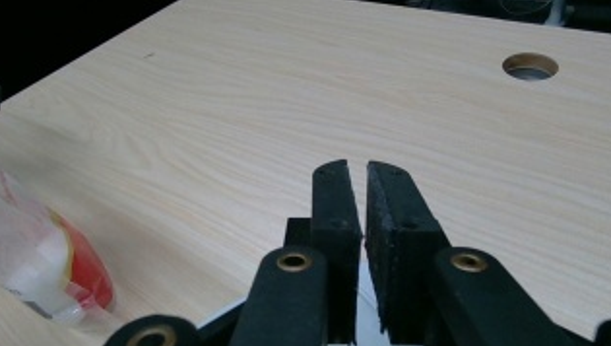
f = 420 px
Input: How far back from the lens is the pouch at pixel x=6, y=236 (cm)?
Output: 21.5 centimetres.
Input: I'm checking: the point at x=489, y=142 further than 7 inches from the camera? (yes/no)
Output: Yes.
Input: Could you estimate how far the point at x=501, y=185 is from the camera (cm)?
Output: 30.4 centimetres.
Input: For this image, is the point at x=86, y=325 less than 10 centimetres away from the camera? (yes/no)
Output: No.
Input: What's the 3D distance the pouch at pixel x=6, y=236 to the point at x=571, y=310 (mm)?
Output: 304 millimetres.
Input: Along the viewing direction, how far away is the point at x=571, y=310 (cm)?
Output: 23.3 centimetres.
